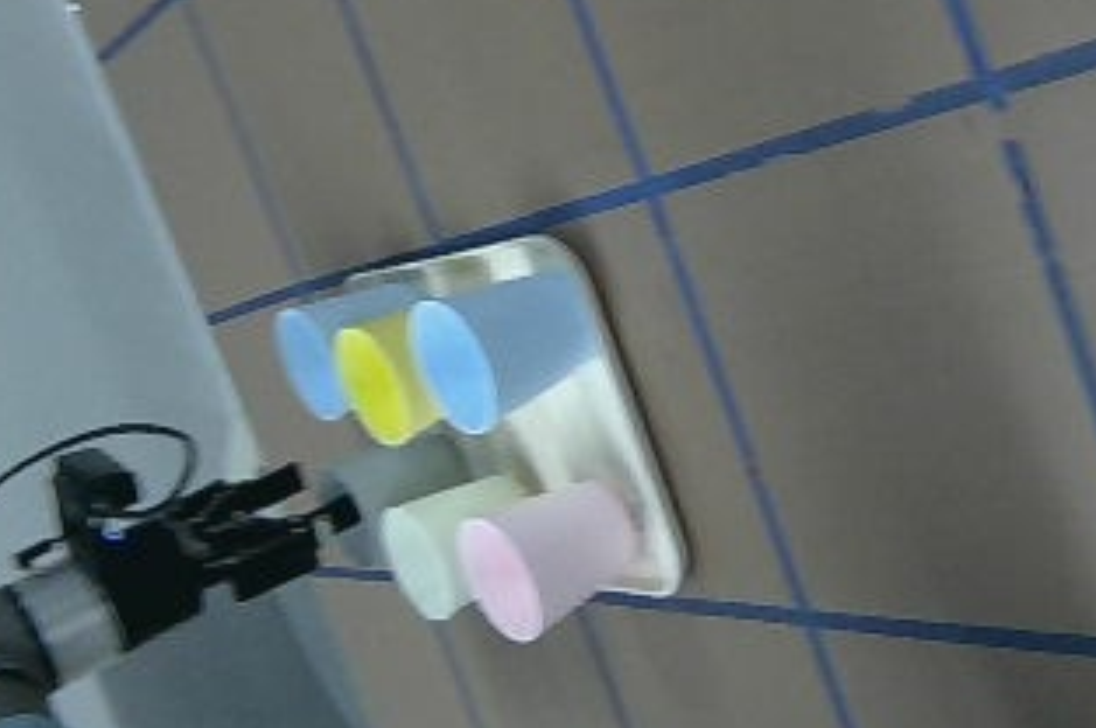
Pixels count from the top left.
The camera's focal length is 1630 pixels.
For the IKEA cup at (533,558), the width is 0.068 m.
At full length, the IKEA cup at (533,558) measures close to 0.102 m.
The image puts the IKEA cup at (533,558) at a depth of 0.911 m.
